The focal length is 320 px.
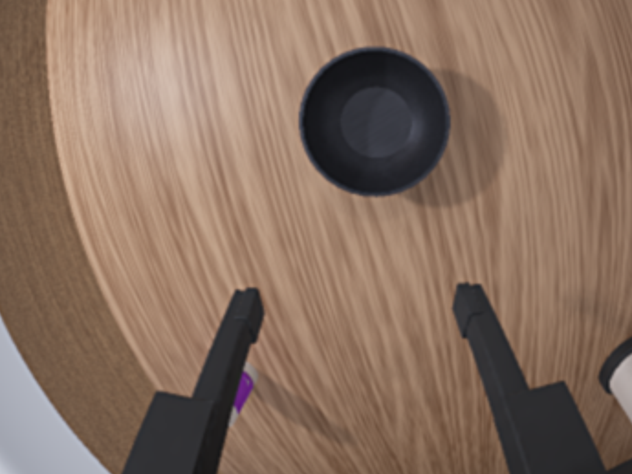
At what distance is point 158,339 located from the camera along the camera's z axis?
0.40 metres

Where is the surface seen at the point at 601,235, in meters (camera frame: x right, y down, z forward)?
(0.275, 0.008, 0.224)

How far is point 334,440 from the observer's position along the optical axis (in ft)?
1.27

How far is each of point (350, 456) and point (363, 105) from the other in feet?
1.50

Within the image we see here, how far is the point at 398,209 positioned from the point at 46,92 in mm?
2066

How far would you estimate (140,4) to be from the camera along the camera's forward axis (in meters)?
0.26

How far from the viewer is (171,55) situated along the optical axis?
0.27 m

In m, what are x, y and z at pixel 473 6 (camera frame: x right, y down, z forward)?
(0.126, -0.188, 0.192)

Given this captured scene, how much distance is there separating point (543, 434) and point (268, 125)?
277 millimetres

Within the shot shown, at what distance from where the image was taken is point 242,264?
0.32 m

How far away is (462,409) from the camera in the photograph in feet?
1.07

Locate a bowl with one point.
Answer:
(374, 121)

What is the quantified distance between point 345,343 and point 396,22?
307 millimetres

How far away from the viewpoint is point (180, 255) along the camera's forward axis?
0.34 meters

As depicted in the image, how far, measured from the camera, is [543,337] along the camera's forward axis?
27.3cm
